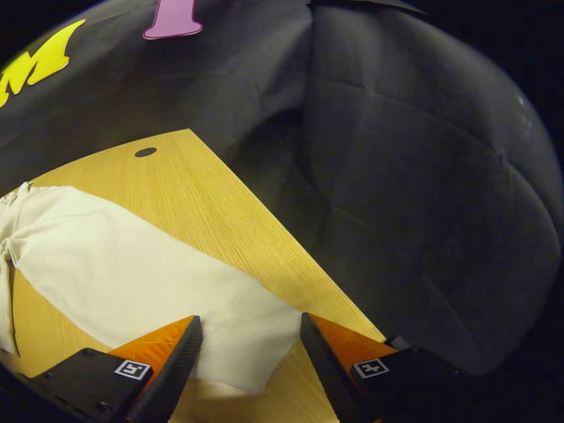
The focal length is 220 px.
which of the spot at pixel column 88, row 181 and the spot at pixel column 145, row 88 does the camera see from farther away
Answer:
The spot at pixel column 145, row 88.
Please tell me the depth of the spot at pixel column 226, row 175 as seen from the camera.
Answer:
13.4 inches.
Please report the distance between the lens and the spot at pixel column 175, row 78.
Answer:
16.7 inches.
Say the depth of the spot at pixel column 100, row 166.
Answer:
13.8 inches.
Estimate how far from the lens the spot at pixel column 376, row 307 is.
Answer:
22.1 inches.
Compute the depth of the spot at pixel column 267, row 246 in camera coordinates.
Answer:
8.7 inches.
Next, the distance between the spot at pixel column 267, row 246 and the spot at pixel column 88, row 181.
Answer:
16.1 inches.
